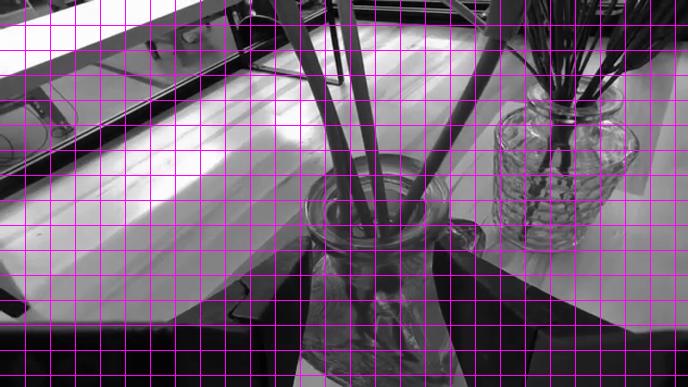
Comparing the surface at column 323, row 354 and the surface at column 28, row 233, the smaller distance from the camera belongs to the surface at column 323, row 354.
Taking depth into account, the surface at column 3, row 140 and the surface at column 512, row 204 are 350 centimeters apart.
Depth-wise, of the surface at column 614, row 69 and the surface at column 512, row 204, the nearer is the surface at column 614, row 69.
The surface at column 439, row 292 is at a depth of 10 centimeters.
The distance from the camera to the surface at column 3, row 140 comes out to 252 centimeters.
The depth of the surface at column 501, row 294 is 7 centimeters.
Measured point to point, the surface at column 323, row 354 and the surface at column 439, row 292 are 5 centimeters apart.
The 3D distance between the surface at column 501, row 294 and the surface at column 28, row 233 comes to 43 centimeters.
